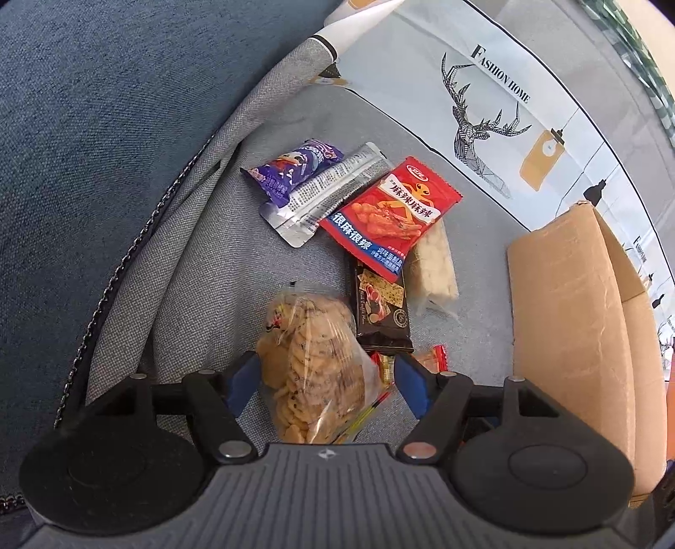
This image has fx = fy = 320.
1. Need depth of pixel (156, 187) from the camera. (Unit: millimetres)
132 millimetres.
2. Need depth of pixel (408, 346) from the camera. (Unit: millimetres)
217 millimetres.
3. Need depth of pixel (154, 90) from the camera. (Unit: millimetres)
86 millimetres.
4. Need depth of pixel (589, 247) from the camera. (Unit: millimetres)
232 millimetres.
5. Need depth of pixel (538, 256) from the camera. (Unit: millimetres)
301 millimetres.
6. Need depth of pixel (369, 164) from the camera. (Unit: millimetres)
279 millimetres.
